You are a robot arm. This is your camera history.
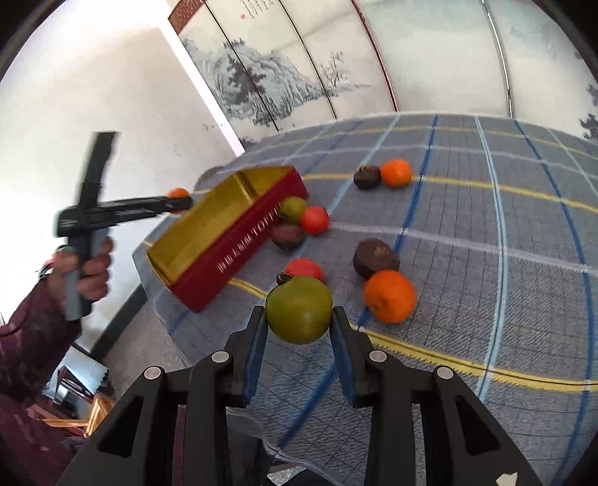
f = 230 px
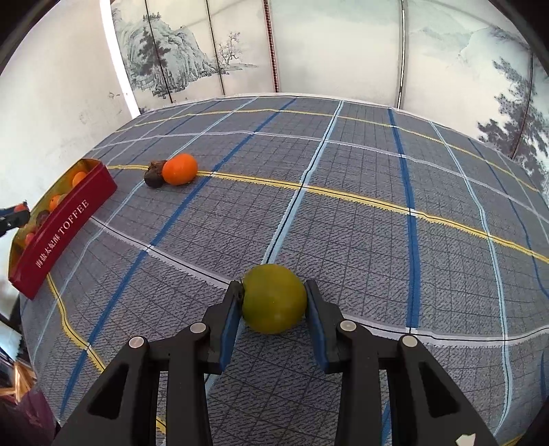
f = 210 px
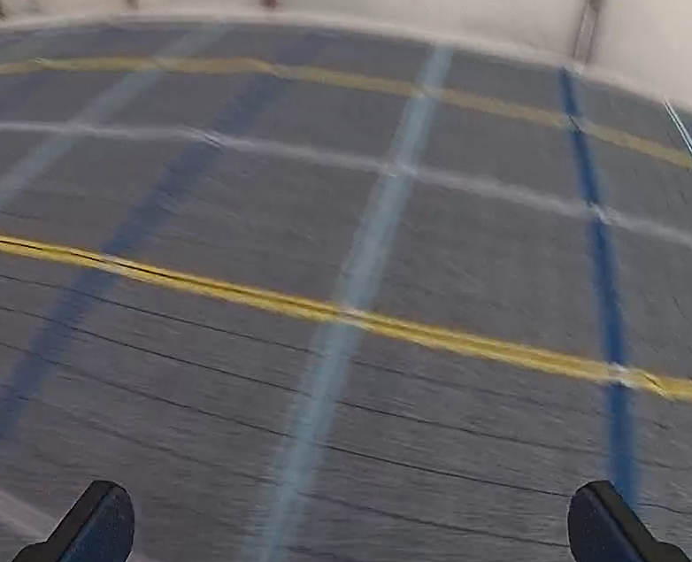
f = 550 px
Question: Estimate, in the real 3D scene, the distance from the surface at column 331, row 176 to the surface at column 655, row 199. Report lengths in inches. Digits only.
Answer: 7.3

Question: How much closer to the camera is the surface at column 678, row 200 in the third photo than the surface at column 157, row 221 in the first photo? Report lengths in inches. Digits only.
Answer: 51.2

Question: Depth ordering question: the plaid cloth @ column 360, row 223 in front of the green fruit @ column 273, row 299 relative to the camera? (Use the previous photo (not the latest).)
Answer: No.

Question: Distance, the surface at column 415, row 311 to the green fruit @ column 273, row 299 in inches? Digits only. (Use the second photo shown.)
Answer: 3.7

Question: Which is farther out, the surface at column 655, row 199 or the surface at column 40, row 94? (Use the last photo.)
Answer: surface at column 40, row 94

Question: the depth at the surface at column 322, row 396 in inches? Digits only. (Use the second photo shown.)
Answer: 3.4

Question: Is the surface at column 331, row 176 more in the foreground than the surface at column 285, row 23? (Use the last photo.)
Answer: Yes.

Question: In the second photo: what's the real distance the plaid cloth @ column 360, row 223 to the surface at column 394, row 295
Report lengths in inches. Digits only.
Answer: 2.5

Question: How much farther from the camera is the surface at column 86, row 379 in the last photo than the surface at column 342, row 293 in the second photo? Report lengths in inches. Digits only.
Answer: 1.8

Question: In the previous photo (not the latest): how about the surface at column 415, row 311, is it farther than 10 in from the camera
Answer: No.

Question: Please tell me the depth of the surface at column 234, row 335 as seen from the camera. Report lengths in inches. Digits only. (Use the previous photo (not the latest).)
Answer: 3.4

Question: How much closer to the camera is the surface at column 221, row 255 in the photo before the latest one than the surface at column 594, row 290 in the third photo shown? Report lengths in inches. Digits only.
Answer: 2.4

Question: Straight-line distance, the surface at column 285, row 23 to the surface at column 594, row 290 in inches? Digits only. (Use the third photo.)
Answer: 14.9

